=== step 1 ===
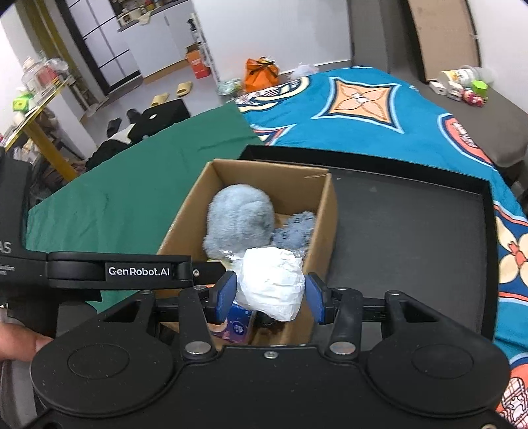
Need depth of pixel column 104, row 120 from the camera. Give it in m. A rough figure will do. 1.96
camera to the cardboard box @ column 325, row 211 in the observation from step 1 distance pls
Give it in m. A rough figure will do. 0.23
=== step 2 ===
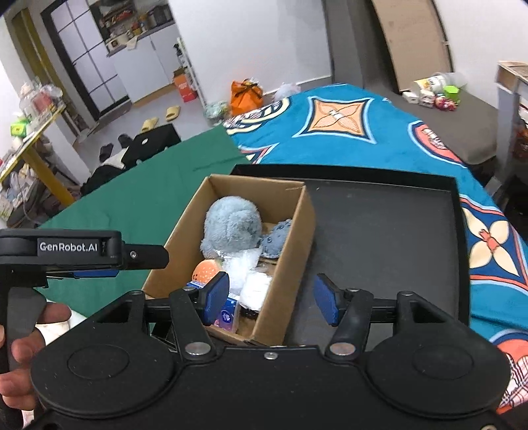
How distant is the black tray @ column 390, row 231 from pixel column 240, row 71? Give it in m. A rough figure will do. 1.44
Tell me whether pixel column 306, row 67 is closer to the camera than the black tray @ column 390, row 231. No.
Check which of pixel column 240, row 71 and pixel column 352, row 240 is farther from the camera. pixel column 240, row 71
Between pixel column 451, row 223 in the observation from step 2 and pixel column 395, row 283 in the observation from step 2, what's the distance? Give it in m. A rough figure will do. 0.15
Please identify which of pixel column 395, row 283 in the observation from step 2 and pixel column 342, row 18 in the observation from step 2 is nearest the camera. pixel column 395, row 283 in the observation from step 2
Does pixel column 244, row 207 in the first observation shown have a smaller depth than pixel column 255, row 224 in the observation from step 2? Yes.
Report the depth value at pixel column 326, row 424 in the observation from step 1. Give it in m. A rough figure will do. 0.03
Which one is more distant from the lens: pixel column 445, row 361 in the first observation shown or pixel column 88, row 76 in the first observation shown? pixel column 88, row 76 in the first observation shown
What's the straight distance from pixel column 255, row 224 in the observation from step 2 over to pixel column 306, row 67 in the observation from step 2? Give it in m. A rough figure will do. 1.56
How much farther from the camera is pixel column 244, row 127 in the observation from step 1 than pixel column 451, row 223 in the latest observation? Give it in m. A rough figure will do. 0.19
